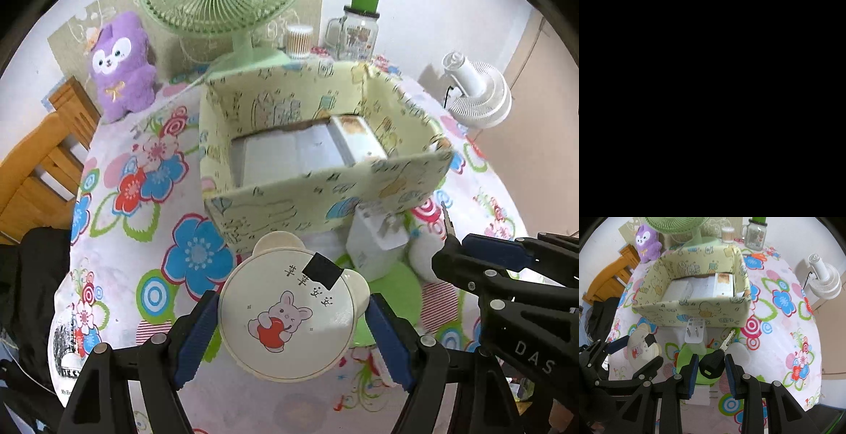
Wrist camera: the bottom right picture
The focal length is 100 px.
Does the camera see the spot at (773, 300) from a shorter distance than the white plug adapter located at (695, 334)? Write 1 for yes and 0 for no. 0
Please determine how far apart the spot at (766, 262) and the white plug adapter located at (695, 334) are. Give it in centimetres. My estimate is 35.1 centimetres.
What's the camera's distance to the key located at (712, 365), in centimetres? Around 11.7 centimetres.
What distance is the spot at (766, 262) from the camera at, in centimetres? It's 26.7 centimetres away.
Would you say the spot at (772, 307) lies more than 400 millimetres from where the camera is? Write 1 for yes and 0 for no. 0
